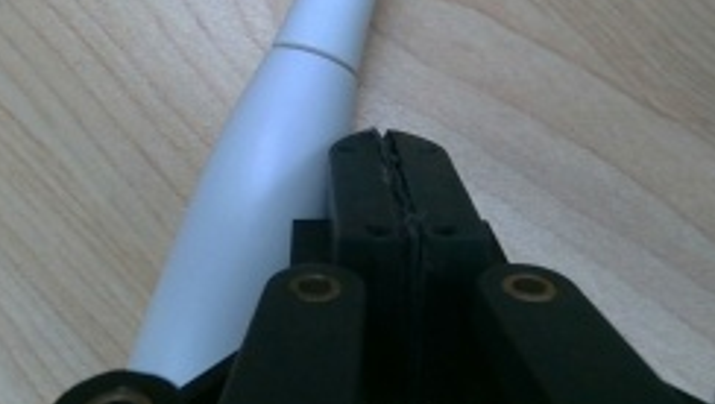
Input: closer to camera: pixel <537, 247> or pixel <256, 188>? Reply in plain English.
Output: It looks like pixel <256, 188> is nearer.
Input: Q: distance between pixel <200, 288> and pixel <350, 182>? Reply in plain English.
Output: Just about 0.03 m.
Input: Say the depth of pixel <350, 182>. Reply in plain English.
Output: I'd say 0.09 m.
